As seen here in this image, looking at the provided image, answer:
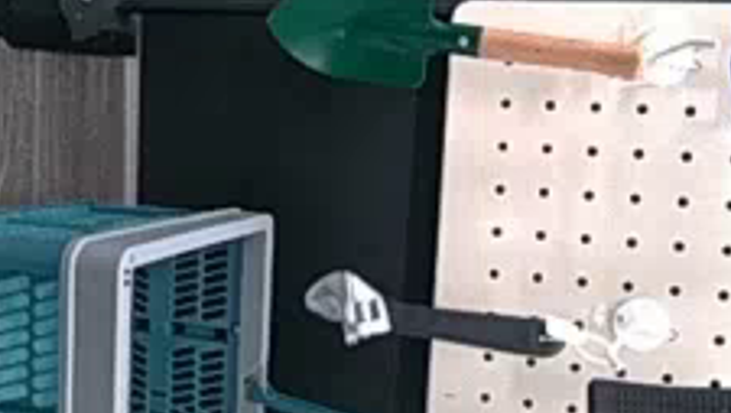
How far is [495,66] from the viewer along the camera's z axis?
1.657 feet

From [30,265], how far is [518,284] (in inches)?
12.63

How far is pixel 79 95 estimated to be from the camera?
0.523m

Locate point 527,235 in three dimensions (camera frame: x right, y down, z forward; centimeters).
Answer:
(11.3, 2.0, 49.3)

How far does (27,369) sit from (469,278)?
11.65 inches

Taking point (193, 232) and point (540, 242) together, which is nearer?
point (193, 232)

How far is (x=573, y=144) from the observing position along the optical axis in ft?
1.614

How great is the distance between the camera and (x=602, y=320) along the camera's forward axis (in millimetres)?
481

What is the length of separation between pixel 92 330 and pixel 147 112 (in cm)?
30.7

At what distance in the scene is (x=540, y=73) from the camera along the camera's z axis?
497mm

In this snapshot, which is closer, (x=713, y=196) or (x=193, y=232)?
(x=193, y=232)

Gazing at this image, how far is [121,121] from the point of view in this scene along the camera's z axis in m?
0.581

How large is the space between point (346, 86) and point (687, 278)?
0.280 metres

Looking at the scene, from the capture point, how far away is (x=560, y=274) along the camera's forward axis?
0.494m

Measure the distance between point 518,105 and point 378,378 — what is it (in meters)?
0.239

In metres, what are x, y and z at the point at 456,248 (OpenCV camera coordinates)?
(0.066, 0.031, 0.515)

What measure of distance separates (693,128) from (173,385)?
1.346ft

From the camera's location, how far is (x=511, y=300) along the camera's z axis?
0.507 m

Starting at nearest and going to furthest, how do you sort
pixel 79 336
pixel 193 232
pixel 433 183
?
pixel 79 336 → pixel 193 232 → pixel 433 183

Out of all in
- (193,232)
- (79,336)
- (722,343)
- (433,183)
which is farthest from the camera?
(433,183)

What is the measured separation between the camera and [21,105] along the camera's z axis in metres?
0.461

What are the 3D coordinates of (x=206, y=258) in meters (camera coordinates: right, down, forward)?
(-0.115, 0.037, 0.506)

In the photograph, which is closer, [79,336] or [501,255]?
[79,336]
